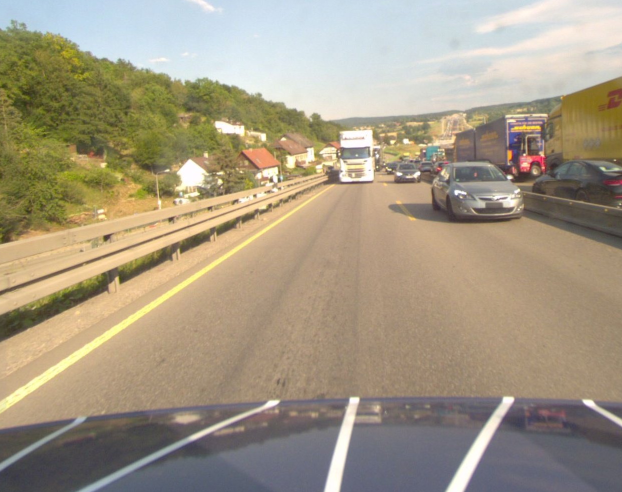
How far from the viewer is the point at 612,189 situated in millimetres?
9545

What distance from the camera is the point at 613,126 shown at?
44.7 ft

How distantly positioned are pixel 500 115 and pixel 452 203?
17.6m

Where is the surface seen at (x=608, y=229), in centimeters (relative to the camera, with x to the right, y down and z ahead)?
(570, -29, 820)

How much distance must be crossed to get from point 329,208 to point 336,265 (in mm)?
9263

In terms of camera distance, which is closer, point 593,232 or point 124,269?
point 124,269

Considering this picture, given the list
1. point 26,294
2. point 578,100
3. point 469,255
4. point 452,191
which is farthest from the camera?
point 578,100

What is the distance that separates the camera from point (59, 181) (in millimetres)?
59049

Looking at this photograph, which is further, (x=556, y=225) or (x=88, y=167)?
(x=88, y=167)

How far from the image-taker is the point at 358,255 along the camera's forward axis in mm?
8395

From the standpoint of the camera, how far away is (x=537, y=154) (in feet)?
80.4

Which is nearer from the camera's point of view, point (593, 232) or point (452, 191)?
point (593, 232)

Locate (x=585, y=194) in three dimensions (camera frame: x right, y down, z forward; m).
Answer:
(6.89, -1.25, 10.62)

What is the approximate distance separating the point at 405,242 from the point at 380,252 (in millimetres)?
1050

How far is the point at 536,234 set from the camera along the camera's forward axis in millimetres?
9237

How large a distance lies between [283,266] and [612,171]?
30.4 feet

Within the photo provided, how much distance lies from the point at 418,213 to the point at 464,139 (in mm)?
27443

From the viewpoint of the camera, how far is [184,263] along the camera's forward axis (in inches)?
348

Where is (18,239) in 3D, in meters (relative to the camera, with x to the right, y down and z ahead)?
(-29.87, -1.04, 51.20)

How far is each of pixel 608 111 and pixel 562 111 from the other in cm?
377

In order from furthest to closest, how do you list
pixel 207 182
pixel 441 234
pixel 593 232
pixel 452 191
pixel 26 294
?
pixel 207 182
pixel 452 191
pixel 441 234
pixel 593 232
pixel 26 294

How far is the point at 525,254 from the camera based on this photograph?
7.55 m

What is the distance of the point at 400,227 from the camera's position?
11.4 m
